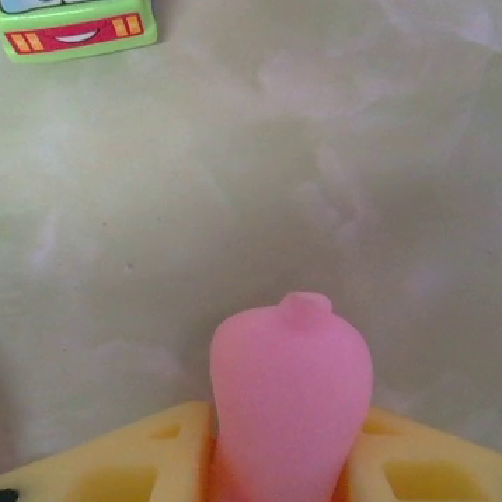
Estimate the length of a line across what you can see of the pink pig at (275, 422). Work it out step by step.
Actual span ≈ 2.0 cm
Edge pixels: (218, 418), (360, 428)
Apparent span = √((360 - 218)² + (428 - 418)²) = 142 px
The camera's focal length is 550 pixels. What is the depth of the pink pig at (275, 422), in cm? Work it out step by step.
Depth = focal length · actual span / apparent span = 550 · 2.0 / 142 = 7.7 cm
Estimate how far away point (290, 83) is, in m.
0.11
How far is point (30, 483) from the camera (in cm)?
6.6
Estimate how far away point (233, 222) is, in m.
0.11
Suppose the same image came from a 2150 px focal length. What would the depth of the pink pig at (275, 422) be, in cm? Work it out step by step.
Depth = focal length · actual span / apparent span = 2150 · 2.0 / 142 = 30.3 cm
